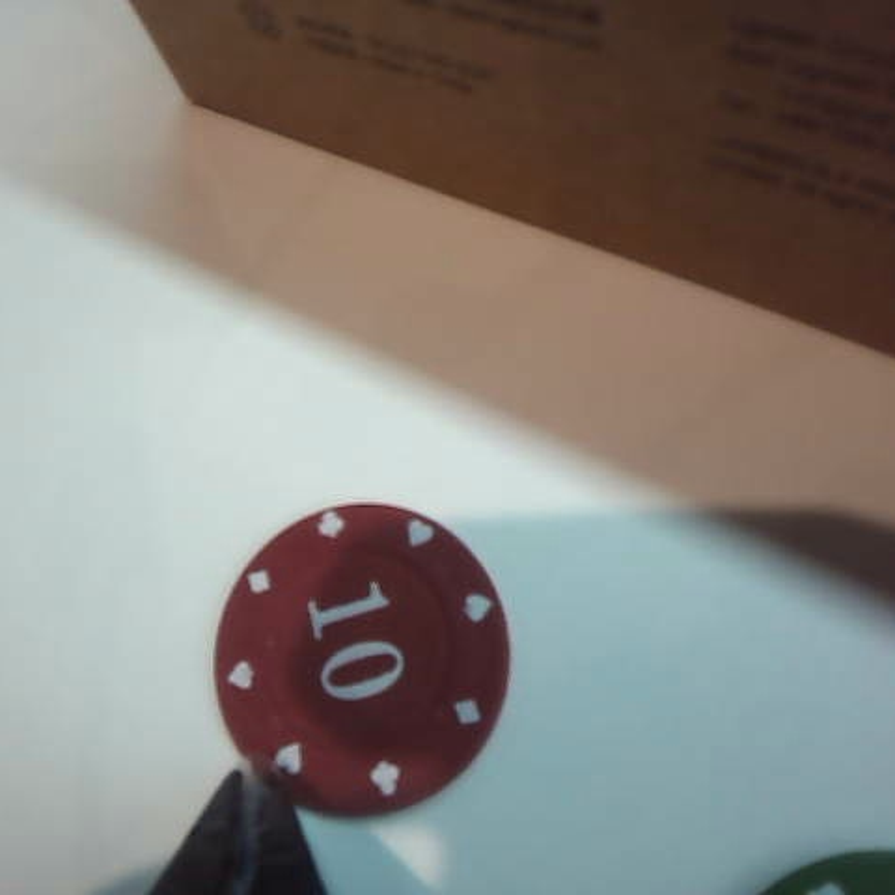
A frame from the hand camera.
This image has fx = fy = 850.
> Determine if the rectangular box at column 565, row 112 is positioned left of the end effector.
No
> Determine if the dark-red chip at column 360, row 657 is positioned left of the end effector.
No
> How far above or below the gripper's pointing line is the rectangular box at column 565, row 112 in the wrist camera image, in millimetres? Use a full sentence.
Seen from the wrist camera, the rectangular box at column 565, row 112 sits off the gripper axis vertically, at 63mm up.
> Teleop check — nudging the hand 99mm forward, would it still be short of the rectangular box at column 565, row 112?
No
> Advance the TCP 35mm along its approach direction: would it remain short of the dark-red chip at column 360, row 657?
No
